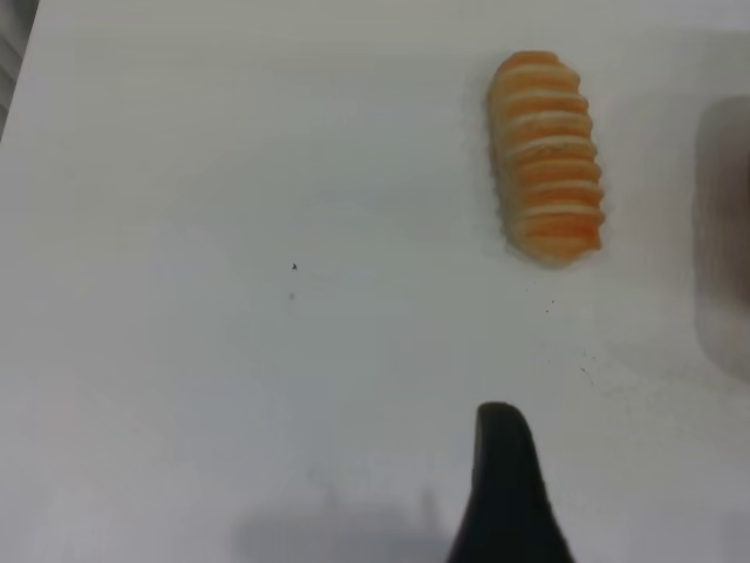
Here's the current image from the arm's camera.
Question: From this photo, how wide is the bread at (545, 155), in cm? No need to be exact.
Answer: Close to 6 centimetres.

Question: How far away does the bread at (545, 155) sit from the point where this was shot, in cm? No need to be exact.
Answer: Depth: 45 centimetres.

